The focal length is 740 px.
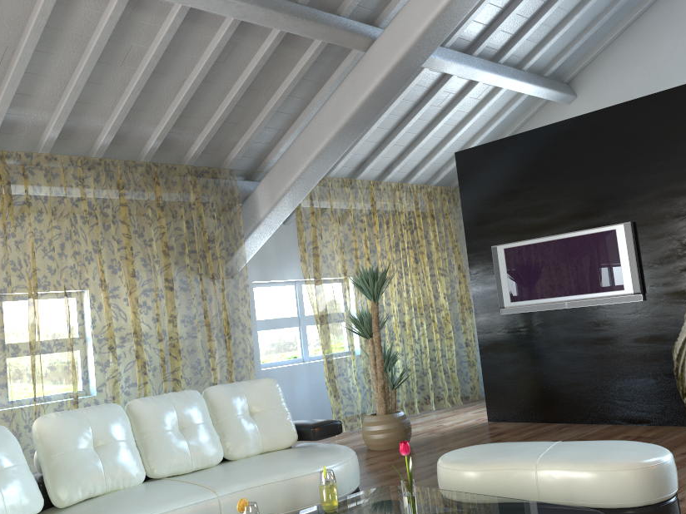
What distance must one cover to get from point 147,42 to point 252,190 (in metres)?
2.13

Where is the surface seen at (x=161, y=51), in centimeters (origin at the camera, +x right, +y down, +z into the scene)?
(-128, -146, 523)

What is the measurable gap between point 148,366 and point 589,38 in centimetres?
693

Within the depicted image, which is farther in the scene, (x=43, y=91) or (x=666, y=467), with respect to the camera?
(x=43, y=91)

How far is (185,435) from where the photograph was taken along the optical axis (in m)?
3.86

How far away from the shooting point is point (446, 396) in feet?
64.8

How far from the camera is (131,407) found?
3.79 metres

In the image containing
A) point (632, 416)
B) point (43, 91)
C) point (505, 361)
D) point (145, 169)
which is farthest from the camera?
point (145, 169)

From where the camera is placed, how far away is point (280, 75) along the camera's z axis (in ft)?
20.0

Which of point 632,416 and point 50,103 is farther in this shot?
point 632,416

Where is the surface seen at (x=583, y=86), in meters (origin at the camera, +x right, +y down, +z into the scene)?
(2.61, -1.86, 8.02)

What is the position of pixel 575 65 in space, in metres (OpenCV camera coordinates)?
(2.52, -2.08, 7.97)

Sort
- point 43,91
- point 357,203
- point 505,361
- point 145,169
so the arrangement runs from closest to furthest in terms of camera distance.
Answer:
point 43,91 < point 505,361 < point 145,169 < point 357,203

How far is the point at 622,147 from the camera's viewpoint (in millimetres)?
6002

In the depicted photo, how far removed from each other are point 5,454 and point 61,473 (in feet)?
0.86

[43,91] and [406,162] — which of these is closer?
[43,91]

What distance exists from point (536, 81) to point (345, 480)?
5.10 metres

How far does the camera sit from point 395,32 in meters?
5.60

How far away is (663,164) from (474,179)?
178cm

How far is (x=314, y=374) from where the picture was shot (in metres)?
8.20

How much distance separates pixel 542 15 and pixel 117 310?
23.7 feet

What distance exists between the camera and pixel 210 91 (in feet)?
19.3

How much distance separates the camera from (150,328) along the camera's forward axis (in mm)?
11050
